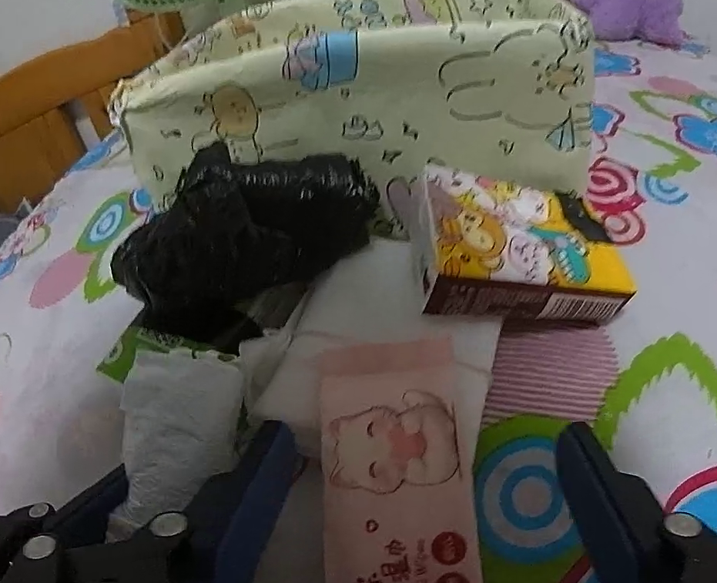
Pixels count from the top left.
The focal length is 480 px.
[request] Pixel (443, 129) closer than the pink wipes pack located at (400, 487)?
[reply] No.
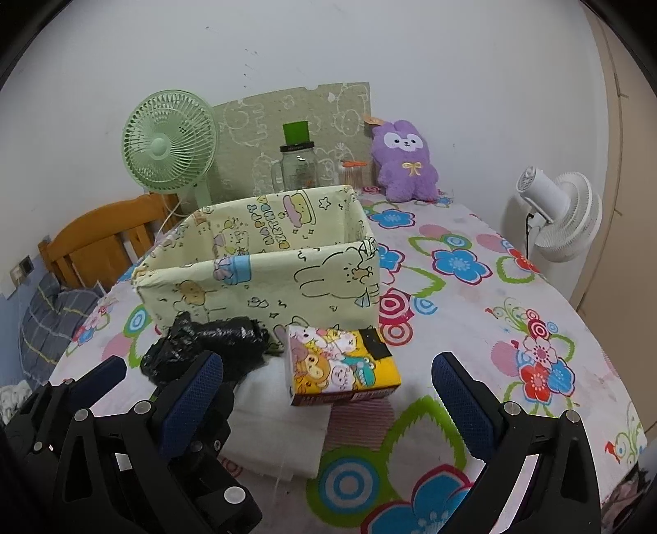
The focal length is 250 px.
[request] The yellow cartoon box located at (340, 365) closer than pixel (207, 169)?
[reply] Yes.
